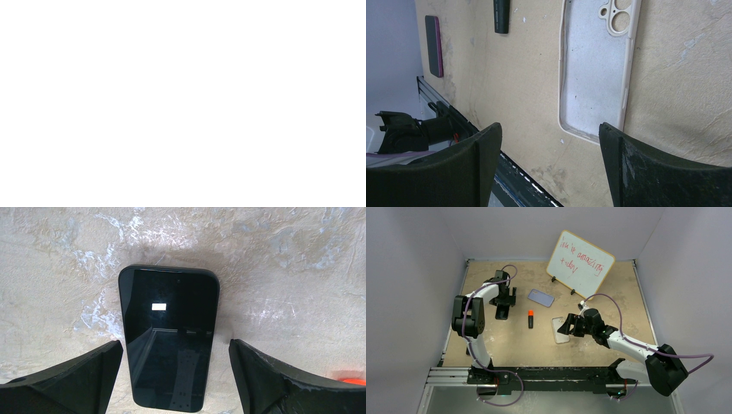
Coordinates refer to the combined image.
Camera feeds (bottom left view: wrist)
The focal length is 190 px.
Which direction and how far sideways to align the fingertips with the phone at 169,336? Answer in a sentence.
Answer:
Measured sideways from the fingers, the position of the phone at 169,336 is 0.005 meters to the left.
